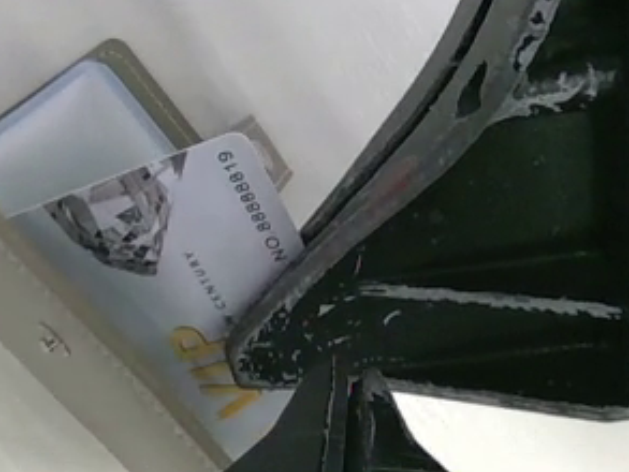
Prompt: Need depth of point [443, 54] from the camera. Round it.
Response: 15 centimeters.

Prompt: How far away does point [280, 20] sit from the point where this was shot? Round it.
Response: 27 centimeters.

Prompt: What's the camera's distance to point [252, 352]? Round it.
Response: 17 centimeters.

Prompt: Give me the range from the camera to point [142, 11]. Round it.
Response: 25 centimeters.

